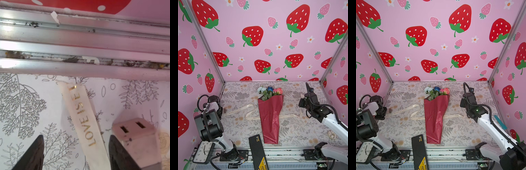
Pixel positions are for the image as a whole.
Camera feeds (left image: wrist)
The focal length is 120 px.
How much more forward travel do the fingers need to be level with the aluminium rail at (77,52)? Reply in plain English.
Counting only the direction the gripper points, the aluminium rail at (77,52) is ahead of the jaw tips by 7.0 cm.
